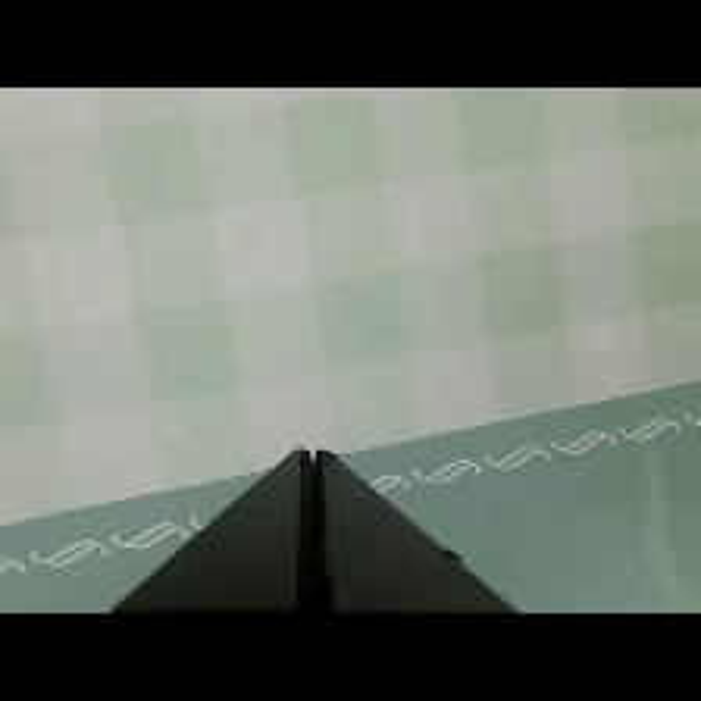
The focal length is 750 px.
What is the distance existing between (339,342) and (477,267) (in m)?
0.072

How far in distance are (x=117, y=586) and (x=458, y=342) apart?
0.188 metres

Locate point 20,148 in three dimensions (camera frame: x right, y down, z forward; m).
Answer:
(-0.126, -0.088, 0.308)

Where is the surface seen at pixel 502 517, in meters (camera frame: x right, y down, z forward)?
(0.083, 0.074, 0.358)

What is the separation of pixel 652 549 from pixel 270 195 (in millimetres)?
253

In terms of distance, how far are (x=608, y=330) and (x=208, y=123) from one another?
8.15 inches

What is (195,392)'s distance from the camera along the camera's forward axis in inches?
12.94

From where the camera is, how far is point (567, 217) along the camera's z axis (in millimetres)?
349

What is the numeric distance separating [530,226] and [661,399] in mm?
108

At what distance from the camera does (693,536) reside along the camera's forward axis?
0.375 m

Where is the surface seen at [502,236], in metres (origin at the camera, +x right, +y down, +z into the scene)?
(0.080, -0.058, 0.344)

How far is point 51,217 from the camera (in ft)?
1.026

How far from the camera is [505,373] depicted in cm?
35.1

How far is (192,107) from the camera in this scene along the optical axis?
0.318 metres

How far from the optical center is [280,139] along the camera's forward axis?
325mm

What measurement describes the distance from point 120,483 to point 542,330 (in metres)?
0.204

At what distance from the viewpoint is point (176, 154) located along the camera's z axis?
1.045ft

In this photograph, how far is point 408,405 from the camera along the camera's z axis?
1.131 feet
